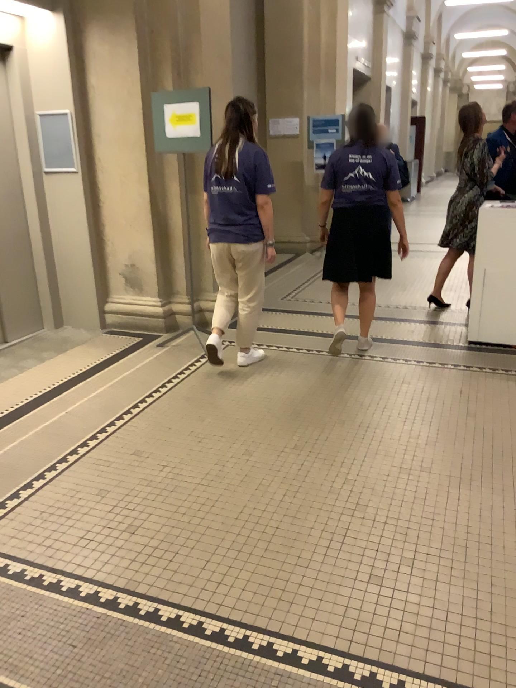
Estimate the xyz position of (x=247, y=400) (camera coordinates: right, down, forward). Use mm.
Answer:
(-58, 386, 3459)

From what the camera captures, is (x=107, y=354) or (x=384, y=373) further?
(x=107, y=354)

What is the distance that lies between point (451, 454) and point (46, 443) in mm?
2061

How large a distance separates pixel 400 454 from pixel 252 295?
1504 mm

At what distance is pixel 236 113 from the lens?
348 cm

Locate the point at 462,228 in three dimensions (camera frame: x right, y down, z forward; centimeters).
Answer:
(171, -90, 479)

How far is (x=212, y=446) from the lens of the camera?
294cm

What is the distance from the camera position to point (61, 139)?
455 centimetres

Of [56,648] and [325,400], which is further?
[325,400]

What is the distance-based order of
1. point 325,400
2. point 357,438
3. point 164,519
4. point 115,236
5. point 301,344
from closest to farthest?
point 164,519
point 357,438
point 325,400
point 301,344
point 115,236

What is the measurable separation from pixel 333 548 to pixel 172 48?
12.3 feet

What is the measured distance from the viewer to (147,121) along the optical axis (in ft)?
14.2

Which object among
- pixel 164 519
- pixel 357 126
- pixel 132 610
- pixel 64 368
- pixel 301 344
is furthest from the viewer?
pixel 301 344

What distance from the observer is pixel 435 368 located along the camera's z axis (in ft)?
12.8

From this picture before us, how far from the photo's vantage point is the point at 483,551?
2117 mm

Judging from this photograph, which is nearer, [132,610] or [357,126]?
[132,610]

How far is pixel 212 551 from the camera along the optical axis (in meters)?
2.16

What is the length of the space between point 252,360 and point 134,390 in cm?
87

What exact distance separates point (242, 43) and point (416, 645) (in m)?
4.81

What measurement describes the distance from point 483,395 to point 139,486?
2.12m

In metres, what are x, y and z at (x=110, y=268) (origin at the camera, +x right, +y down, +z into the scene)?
(-1.24, -0.57, 4.84)

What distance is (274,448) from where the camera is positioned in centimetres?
290

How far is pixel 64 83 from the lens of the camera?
174 inches
